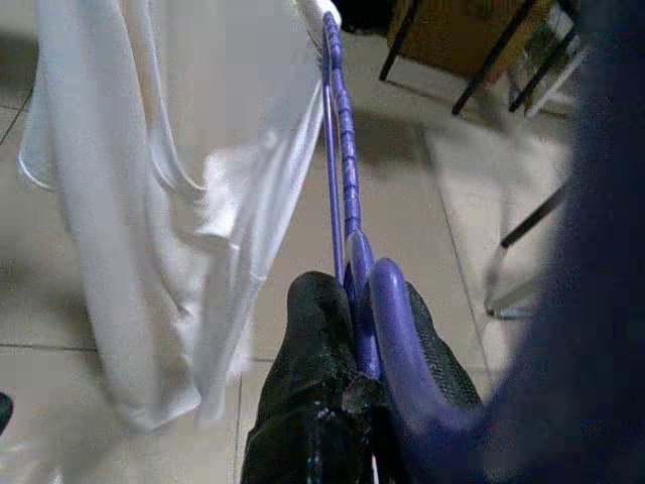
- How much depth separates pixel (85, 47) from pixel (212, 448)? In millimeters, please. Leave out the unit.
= 453
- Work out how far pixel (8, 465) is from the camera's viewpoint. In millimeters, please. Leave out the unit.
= 606
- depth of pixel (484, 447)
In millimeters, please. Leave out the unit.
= 54
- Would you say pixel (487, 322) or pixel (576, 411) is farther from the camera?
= pixel (487, 322)
